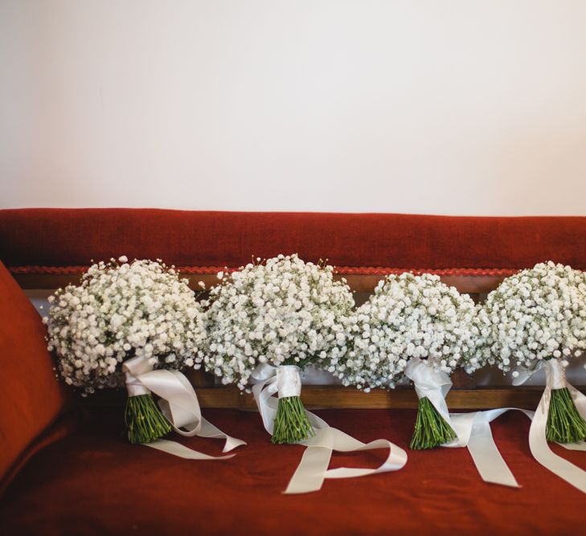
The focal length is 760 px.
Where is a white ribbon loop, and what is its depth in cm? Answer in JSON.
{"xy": [321, 437], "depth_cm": 121.4}
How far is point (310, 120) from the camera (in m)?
1.476
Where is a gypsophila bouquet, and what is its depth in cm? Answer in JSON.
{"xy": [125, 332], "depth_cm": 116.2}
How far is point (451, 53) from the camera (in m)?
1.469
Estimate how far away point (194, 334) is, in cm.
122.3
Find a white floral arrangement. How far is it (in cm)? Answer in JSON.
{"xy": [274, 322], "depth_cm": 118.4}
